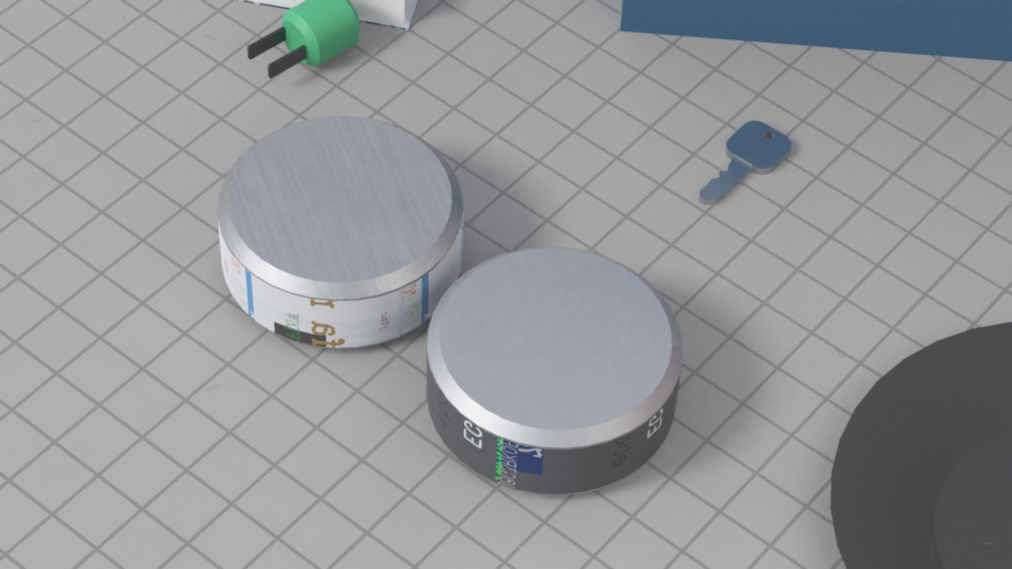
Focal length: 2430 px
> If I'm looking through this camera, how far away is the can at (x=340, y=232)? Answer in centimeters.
82.8
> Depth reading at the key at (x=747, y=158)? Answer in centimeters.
89.9
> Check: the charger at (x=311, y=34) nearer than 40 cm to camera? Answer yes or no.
No.
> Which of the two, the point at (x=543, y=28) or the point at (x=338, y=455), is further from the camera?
point at (x=543, y=28)
